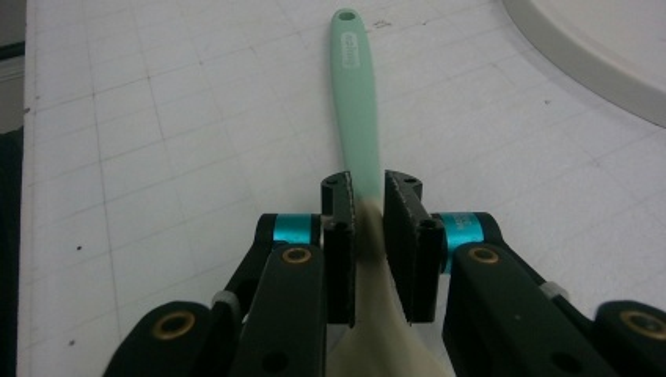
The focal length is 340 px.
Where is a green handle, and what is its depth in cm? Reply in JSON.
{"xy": [354, 102], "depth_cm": 13.5}
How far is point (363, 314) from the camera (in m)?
0.087
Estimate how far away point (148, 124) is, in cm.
13.6
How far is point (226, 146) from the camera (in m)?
0.130
